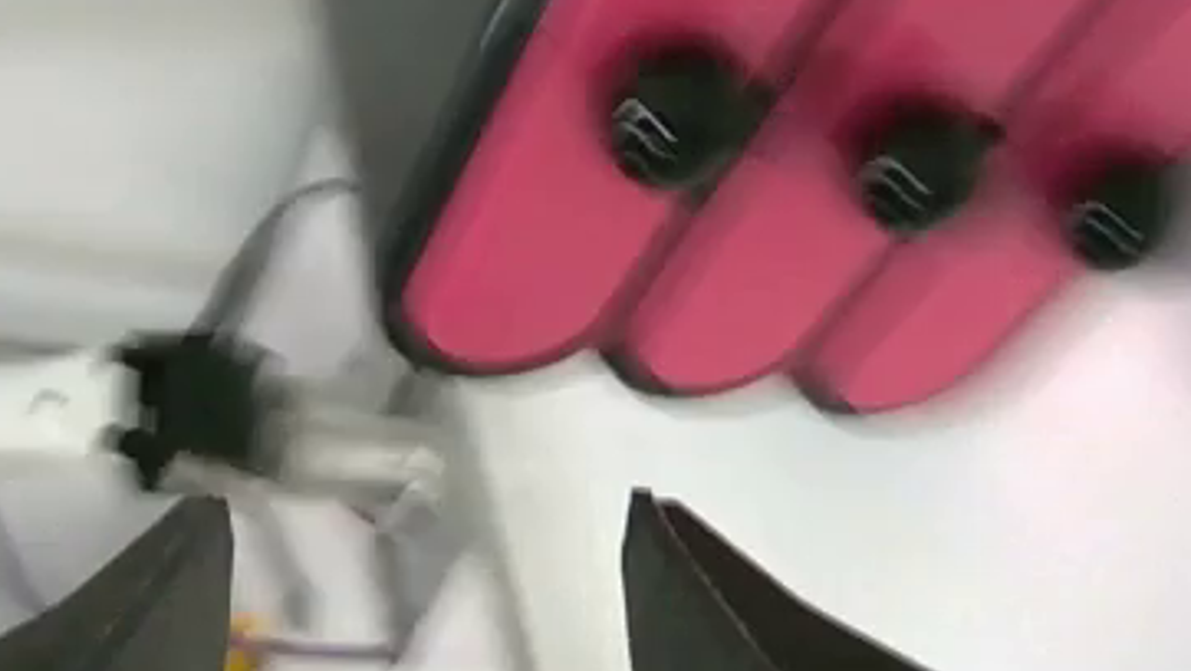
For the round black knob located at (679, 106), the width is 2.3 cm.
